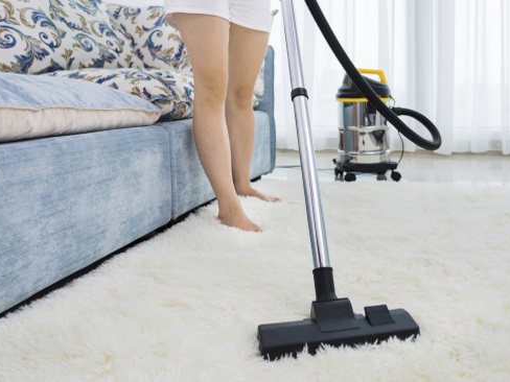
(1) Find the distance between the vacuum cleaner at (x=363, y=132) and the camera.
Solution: 12.8 feet
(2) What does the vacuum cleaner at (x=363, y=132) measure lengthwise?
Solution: 1.8 feet
